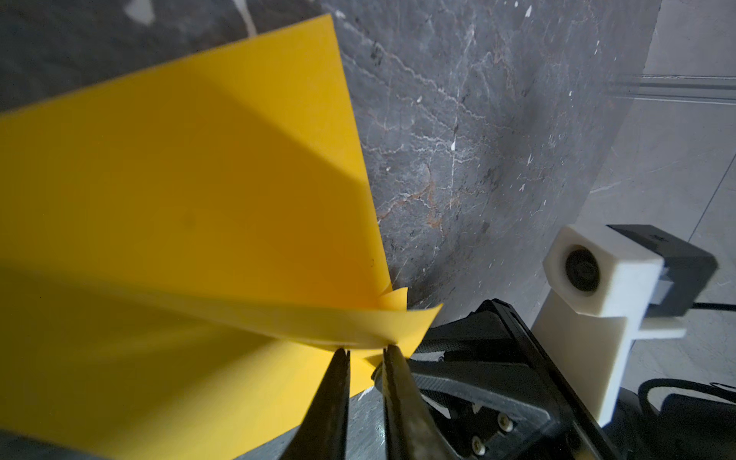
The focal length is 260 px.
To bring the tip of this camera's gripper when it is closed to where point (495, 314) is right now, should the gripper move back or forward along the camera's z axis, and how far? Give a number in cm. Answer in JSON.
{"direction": "forward", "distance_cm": 6.7}

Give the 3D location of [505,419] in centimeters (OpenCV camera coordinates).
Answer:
(6.7, 9.1, 12.5)

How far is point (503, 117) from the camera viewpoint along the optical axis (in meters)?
0.15

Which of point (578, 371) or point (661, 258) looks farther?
point (578, 371)

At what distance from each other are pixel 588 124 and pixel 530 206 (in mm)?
163

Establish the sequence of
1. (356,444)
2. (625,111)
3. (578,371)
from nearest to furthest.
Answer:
(578,371) → (356,444) → (625,111)

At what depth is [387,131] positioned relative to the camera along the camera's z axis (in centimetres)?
9.4

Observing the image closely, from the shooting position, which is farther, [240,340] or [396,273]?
[396,273]

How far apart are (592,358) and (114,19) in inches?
7.66

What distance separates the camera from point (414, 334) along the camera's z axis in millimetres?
125

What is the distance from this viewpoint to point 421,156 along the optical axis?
11.3 cm

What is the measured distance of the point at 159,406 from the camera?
0.228 ft

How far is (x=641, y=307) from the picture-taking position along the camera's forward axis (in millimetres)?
104

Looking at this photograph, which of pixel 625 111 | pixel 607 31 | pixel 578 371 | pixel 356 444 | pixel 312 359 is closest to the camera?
pixel 312 359

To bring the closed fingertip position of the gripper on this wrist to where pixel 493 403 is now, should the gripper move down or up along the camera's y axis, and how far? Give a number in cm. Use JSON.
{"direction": "down", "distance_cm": 2.8}

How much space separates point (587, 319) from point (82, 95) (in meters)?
0.19

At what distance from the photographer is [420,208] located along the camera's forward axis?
0.419 feet

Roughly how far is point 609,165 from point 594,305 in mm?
705

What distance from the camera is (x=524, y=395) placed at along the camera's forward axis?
0.384ft

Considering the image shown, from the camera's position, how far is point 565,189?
1.211 feet

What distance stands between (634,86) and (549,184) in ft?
1.42

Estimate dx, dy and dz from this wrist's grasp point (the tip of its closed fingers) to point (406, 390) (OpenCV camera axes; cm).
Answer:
(1.2, -0.6, -2.3)

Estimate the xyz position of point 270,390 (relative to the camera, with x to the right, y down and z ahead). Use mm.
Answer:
(-36, 60, 95)

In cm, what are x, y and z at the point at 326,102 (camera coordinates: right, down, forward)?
(-1.1, -3.1, 7.3)

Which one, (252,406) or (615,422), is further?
(615,422)

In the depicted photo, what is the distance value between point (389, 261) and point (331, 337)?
4.5cm

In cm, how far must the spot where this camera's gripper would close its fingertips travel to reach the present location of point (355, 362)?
1.7
